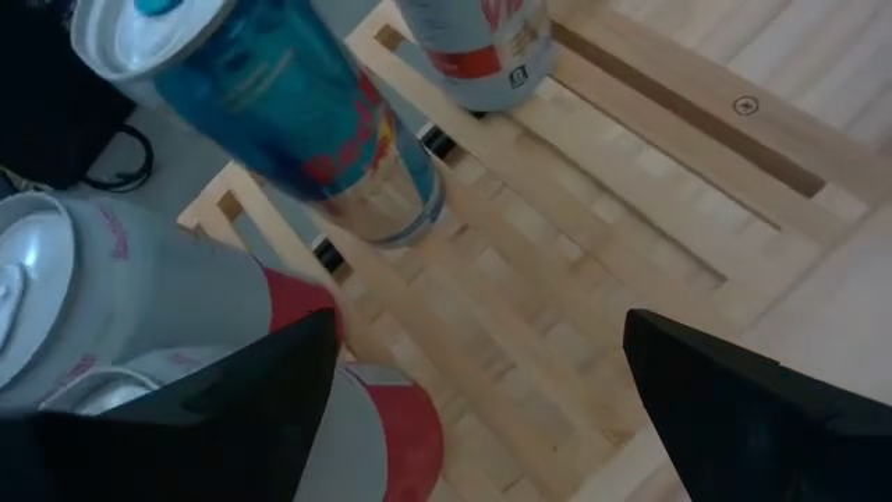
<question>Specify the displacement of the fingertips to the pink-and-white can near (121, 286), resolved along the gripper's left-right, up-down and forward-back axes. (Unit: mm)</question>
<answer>93 left, 9 up, 7 forward</answer>
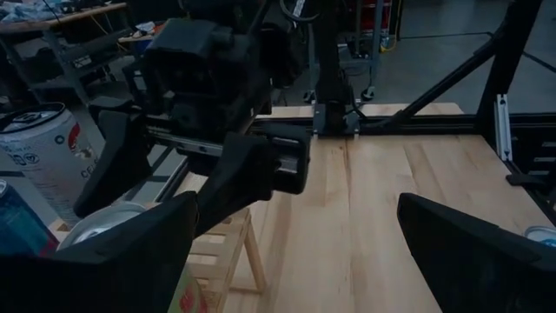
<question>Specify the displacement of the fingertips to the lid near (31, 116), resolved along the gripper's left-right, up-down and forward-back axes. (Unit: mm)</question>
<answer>228 left, 7 up, 144 forward</answer>
